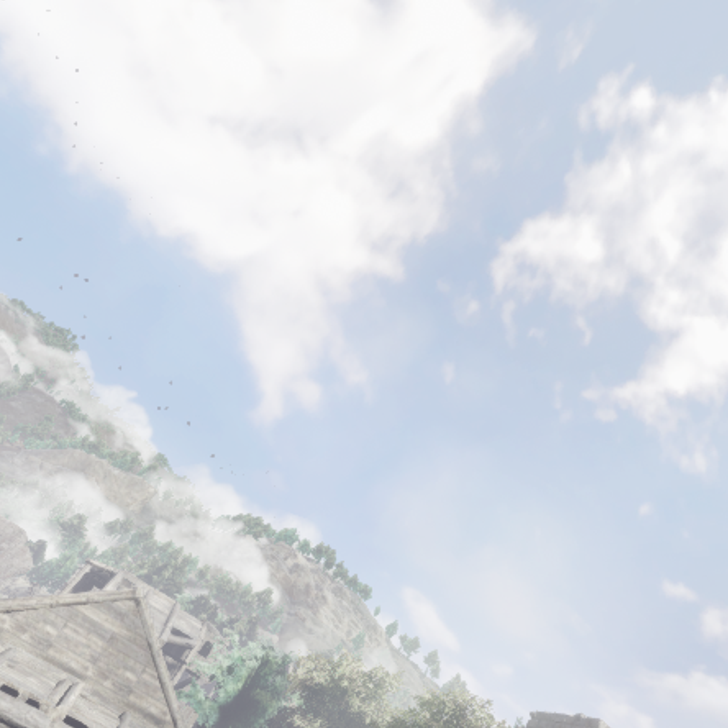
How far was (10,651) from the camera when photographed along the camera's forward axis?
645 inches

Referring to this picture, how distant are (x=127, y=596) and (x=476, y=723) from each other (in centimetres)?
1299

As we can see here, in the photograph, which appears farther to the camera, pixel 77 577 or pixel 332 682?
pixel 77 577

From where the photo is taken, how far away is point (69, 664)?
17.3 metres

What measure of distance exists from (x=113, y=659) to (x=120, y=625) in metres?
1.07

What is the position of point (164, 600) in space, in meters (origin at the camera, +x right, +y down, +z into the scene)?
(-14.22, 17.56, 38.27)

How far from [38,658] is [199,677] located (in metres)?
24.5

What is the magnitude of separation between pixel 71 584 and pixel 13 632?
2249 cm

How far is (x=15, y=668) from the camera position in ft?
52.2

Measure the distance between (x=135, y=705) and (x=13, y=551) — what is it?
55598 mm

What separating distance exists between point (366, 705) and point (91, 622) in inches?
618

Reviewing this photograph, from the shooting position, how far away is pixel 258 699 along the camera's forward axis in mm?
27276

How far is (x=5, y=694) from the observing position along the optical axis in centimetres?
1470

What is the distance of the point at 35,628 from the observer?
57.4 feet

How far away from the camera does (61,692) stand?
1576cm

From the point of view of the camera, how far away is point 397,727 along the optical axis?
60.6ft

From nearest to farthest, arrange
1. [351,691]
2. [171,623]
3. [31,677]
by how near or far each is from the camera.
[31,677], [351,691], [171,623]

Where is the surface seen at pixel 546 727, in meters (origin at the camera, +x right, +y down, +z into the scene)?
(8.72, 17.26, 22.73)

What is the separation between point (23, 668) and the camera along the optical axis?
16.2 metres

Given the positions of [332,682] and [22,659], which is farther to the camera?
[332,682]

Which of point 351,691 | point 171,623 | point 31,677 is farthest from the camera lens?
point 171,623

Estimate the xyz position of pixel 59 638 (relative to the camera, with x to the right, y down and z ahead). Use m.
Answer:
(-9.92, 9.23, 17.58)

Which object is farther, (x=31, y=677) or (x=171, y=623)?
(x=171, y=623)
